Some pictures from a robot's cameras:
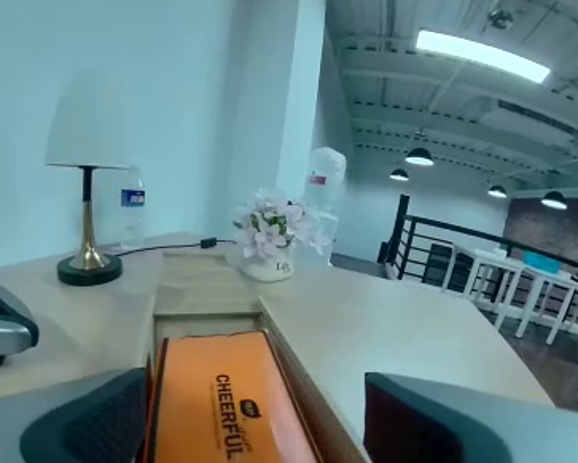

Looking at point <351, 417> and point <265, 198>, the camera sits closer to point <351, 417>.
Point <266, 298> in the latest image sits 17.4 in from the camera.
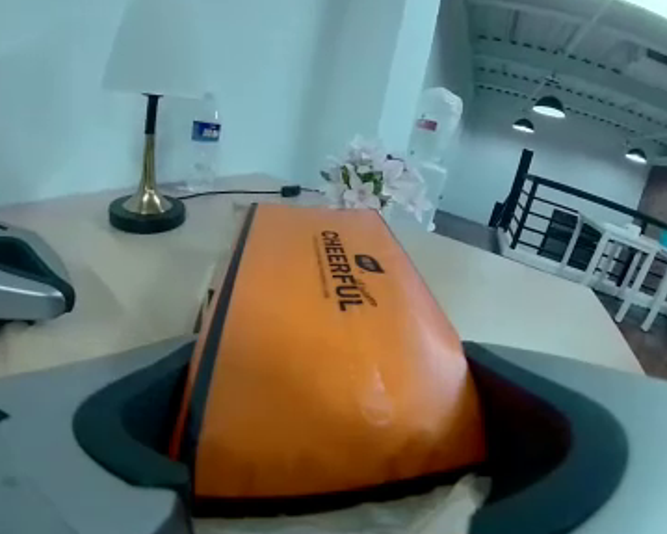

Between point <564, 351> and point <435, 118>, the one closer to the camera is point <564, 351>.
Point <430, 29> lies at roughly 40.5 in from the camera.
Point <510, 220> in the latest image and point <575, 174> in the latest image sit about 79.8 in from each other.
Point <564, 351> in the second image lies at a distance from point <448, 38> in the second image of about 125.3 in.
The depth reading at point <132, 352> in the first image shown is 8.8 in.
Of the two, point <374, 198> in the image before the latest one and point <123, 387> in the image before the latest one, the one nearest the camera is point <123, 387> in the image before the latest one.
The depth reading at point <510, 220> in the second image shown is 135.1 in.
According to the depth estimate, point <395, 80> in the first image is 127.5 in from the camera.
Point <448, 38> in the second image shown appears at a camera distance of 85.2 in.
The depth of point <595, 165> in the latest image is 139.6 in.
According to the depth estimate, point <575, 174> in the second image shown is 148.4 in from the camera.
